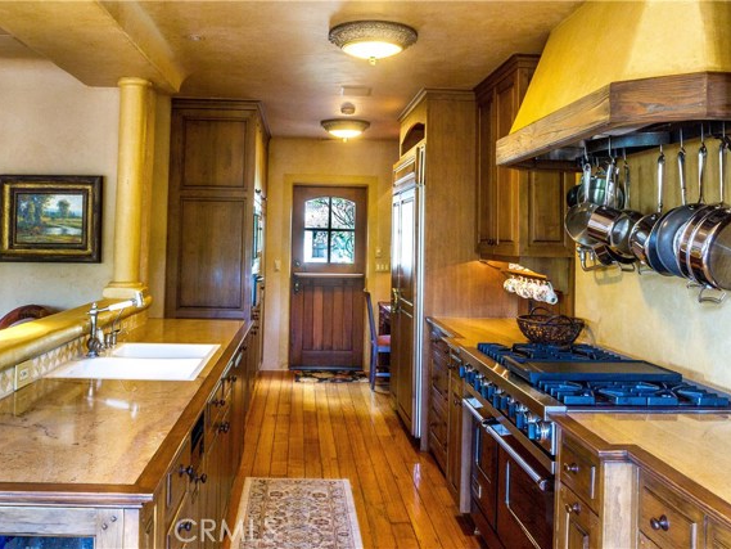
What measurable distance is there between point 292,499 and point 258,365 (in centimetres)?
307

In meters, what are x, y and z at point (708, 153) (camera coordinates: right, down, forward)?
(1.21, -0.43, 2.14)

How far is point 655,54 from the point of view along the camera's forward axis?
192cm

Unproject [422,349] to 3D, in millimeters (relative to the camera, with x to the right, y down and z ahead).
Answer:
(400, 528, 4286)

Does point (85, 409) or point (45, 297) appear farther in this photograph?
point (45, 297)

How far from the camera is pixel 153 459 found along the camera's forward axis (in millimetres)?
1391

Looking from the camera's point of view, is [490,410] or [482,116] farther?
[482,116]

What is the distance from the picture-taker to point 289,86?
445 centimetres

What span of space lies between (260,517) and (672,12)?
9.27 ft

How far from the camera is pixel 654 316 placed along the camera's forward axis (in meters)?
2.50

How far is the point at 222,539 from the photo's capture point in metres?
2.72

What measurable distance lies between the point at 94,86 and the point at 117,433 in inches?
121

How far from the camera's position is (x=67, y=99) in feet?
12.9

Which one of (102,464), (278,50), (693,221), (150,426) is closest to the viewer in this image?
(102,464)

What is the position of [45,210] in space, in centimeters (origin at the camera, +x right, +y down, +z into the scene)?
(-210, -42, 397)

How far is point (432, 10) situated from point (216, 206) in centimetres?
245

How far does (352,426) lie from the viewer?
4.80m

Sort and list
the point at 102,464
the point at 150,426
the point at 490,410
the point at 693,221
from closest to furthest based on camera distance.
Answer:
the point at 102,464, the point at 150,426, the point at 693,221, the point at 490,410

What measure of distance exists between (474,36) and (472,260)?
154 cm

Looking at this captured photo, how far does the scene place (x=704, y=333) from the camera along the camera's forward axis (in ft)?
7.16

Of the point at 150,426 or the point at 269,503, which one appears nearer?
the point at 150,426

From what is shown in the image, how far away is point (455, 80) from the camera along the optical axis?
4.03 m

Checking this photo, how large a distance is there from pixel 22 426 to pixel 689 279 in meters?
2.15
